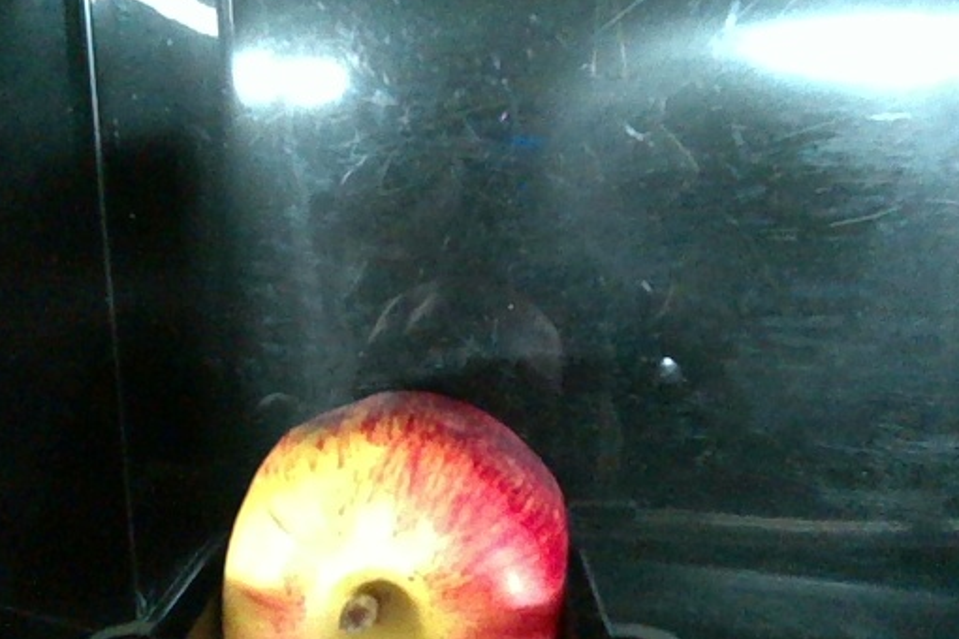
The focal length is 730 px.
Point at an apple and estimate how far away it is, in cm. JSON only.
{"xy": [401, 542], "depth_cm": 12.7}
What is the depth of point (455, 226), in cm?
18.1
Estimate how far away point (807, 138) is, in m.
0.163
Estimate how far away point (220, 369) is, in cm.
20.3
